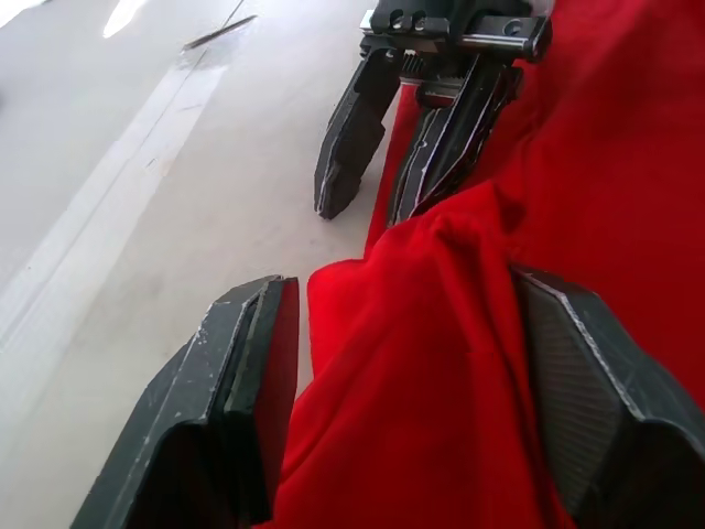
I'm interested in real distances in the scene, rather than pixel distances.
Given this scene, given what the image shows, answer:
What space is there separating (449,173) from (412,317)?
0.279ft

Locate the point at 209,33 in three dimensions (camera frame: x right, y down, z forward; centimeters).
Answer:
(-13.0, -20.9, 39.1)

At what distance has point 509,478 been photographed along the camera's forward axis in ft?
0.25

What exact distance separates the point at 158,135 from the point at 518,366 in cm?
27.9

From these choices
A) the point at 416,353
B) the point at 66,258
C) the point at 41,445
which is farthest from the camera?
the point at 66,258

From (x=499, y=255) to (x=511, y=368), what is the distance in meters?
0.02

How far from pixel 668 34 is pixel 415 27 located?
0.342ft

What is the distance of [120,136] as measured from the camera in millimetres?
298

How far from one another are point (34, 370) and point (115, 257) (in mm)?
59

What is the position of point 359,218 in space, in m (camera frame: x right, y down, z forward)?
(0.003, -0.018, 0.178)

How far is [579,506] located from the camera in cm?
6.5

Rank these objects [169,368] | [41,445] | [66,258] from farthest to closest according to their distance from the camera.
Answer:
[66,258] > [41,445] > [169,368]

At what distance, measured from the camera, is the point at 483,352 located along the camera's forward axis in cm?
8.2

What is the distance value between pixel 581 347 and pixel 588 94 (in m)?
0.13

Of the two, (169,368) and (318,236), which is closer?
(169,368)

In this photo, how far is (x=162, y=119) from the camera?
0.976 feet

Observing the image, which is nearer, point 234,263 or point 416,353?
point 416,353

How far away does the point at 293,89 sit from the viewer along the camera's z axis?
0.892 ft

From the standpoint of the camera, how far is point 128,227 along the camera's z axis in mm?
219

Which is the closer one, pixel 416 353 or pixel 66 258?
pixel 416 353

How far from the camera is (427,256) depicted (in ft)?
0.32

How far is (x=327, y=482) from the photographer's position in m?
0.09

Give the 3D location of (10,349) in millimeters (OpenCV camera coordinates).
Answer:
(-146, 37, 182)
